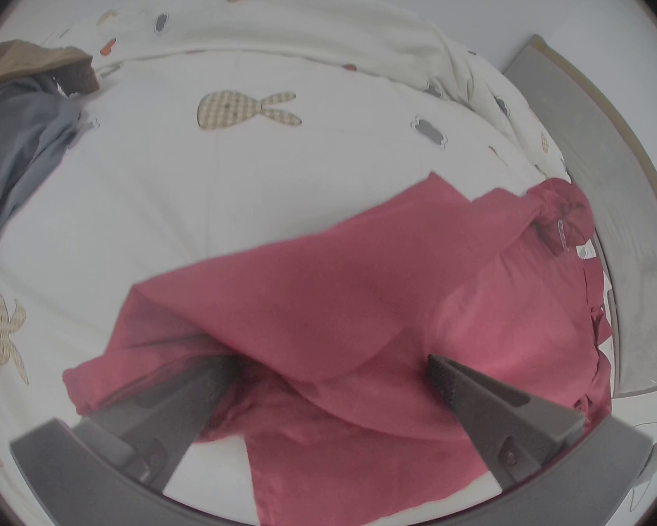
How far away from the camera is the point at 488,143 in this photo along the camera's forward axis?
0.225 metres

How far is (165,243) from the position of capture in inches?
3.02

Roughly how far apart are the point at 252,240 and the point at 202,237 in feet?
0.078

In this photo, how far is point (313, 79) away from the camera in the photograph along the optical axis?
164 millimetres

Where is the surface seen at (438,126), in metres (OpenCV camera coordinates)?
(0.129, -0.160, 0.189)

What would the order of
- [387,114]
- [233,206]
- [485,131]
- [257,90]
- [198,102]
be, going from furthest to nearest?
[485,131] → [387,114] → [257,90] → [198,102] → [233,206]

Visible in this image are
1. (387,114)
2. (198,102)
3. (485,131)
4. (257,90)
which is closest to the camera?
(198,102)

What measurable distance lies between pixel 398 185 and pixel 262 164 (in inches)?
3.47

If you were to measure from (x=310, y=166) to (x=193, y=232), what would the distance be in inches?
2.95

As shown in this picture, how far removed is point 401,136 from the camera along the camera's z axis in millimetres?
155

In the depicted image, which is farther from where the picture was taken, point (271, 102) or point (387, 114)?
point (387, 114)

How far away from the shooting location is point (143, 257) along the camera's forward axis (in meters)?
0.071

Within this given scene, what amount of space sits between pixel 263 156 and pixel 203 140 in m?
0.043

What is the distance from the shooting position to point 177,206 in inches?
3.31

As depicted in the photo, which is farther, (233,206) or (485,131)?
(485,131)

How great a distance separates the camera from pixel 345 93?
165 millimetres

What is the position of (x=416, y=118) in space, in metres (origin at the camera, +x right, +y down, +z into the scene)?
(0.096, -0.158, 0.180)

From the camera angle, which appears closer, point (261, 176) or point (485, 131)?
point (261, 176)

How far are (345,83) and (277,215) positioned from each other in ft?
0.647

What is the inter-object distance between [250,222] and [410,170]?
0.399 ft

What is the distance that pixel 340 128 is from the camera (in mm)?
137

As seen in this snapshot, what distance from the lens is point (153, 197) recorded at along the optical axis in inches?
3.23

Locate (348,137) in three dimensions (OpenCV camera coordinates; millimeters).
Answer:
(15, -94, 135)
